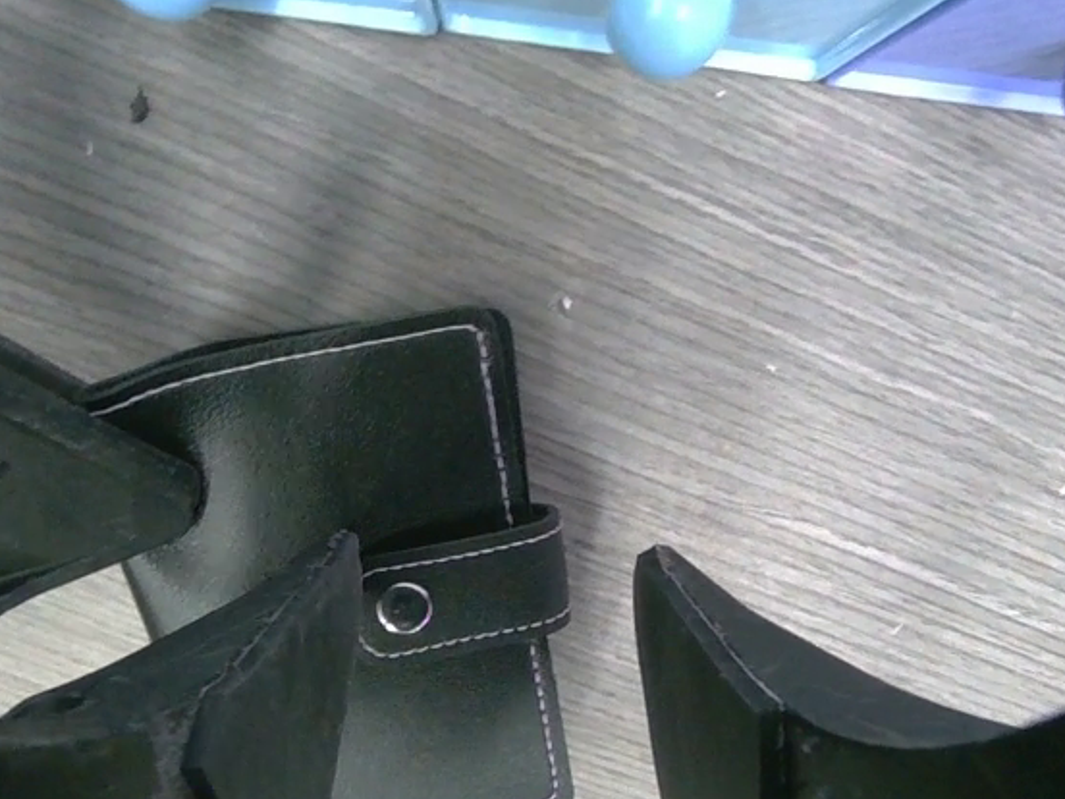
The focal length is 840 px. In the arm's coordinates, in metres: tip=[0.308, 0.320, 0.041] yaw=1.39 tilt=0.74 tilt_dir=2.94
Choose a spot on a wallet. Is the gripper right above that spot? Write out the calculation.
Wallet: pixel (340, 423)
Spot straight below the gripper: (495, 556)
Error right in the image ≈ -0.028 m
Error up in the image ≈ 0.023 m
Image right, in the arm's axes = (cos(yaw), sin(yaw)) = (cos(1.39), sin(1.39)) = (0.180, 0.984)
Image up, in the arm's axes = (-sin(yaw), cos(yaw)) = (-0.984, 0.180)
Move = error right * image right + error up * image up = -0.028 * (0.180, 0.984) + 0.023 * (-0.984, 0.180) = (-0.028, -0.023) m
Target = tip + move = (0.308, 0.320) + (-0.028, -0.023) = (0.280, 0.297) m
Distance to move = sqrt((-0.028)^2 + (-0.023)^2) = 0.036 m
Lined up (within 0.02 m)? 0.036 >= 0.02, so no
